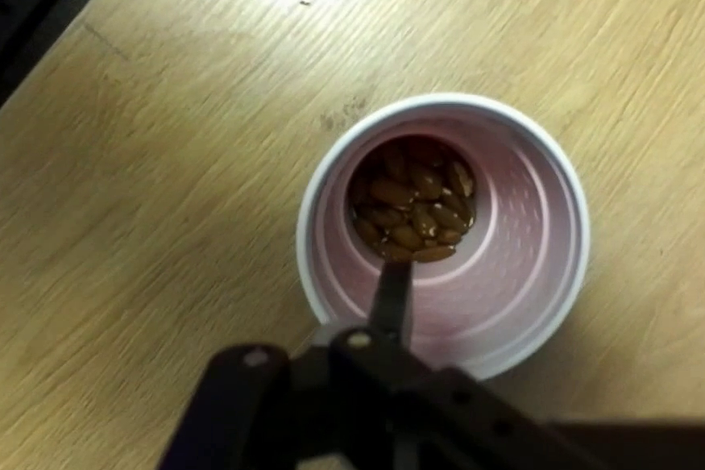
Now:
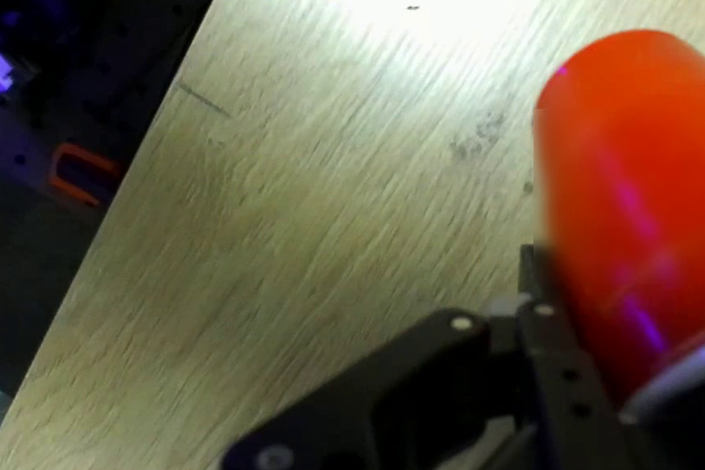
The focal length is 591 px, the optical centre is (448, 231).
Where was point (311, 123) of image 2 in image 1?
[205, 78]
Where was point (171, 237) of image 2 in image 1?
[54, 155]
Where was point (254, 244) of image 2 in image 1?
[137, 172]
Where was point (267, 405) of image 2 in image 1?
[131, 313]
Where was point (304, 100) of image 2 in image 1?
[201, 58]
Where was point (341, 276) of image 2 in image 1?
[214, 209]
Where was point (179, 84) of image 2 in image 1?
[81, 22]
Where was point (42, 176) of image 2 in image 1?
out of view
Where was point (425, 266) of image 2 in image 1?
[287, 209]
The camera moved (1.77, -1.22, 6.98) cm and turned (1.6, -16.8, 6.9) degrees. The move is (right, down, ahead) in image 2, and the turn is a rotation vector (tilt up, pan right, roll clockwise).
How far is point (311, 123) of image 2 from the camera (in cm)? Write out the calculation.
Match in image 1: (205, 78)
Lens distortion: small
Corrected for the turn = (205, 78) rotated by (-1.6, 16.8, -6.9) degrees = (377, 124)
Parallax in x = 377 − 311 = 66 px
Pixels from centre = 377 − 448 = -71 px
Depth = (focal length × move right − pixels from centre × move ahead) / parallax = (591 × 1.77 − (-71) × 6.98) / 66 = (1046.07 − (-495.58)) / 66 = 1541.65 / 66 = 23.4 cm
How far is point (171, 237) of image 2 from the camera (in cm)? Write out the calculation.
Match in image 1: (54, 155)
Lens distortion: small
Corrected for the turn = (54, 155) rotated by (-1.6, 16.8, -6.9) degrees = (265, 213)
Parallax in x = 265 − 171 = 94 px
Pixels from centre = 265 − 448 = -183 px
Depth = (focal length × move right − pixels from centre × move ahead) / parallax = (591 × 1.77 − (-183) × 6.98) / 94 = (1046.07 − (-1277.34)) / 94 = 2323.41 / 94 = 24.7 cm
